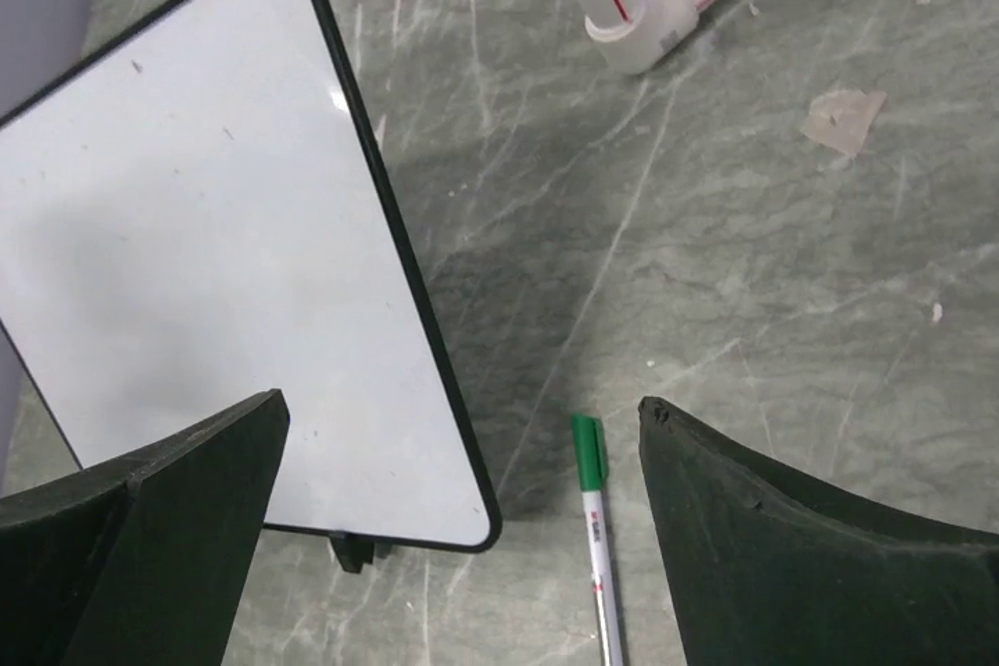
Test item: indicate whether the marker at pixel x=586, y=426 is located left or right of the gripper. Right
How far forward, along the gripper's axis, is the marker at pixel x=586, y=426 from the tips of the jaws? 9.2 cm
